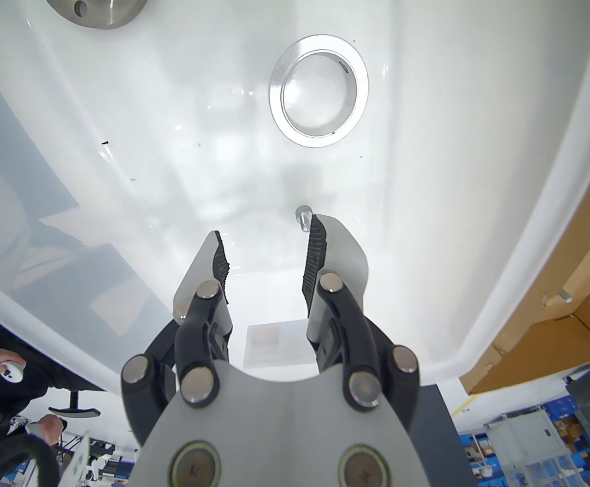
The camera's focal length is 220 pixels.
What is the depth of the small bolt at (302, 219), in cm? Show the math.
True size ≈ 1.8 cm
Edges: (301, 229), (305, 205)
Size in pixels = √((305 - 301)² + (229 - 205)²) = 24 px
Distance = focal length × true size / size in pixels = 220 × 1.8 / 24 = 16.5 cm
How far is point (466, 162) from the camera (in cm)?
14.1
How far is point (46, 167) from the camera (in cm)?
13.9
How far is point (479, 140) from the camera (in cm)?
13.2
